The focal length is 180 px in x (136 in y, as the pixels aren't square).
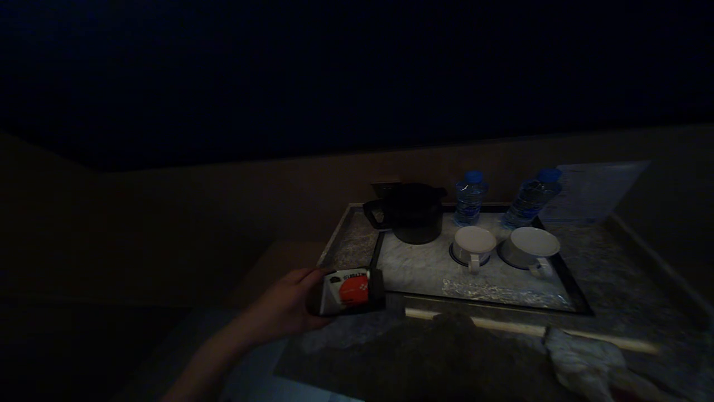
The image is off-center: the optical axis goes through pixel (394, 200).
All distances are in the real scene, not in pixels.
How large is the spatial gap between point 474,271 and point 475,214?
0.172 m

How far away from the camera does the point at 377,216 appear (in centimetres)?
49.2

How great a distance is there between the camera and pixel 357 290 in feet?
0.977

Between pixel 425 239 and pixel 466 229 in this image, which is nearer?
pixel 466 229

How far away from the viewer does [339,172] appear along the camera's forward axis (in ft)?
3.305

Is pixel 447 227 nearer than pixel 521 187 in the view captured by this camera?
No

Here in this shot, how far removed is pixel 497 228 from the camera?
475 millimetres

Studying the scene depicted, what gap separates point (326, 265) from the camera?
1.657ft

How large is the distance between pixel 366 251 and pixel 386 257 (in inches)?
2.54

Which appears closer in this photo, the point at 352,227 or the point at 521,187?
the point at 521,187

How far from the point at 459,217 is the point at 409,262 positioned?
200 mm

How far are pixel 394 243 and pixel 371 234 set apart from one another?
3.31 inches

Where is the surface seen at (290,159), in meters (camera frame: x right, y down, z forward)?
(-0.656, -0.346, 1.129)

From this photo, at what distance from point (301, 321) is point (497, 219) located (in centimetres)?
50.8

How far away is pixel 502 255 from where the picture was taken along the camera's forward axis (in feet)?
1.406

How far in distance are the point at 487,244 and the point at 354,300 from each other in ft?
0.924

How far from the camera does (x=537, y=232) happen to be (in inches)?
14.20

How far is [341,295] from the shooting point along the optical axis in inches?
11.78

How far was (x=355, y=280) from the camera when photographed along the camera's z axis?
300 mm

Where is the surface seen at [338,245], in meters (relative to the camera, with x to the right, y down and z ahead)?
(-0.169, 0.178, 0.546)

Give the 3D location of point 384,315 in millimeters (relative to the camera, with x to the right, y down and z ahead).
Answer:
(-20, 319, 375)
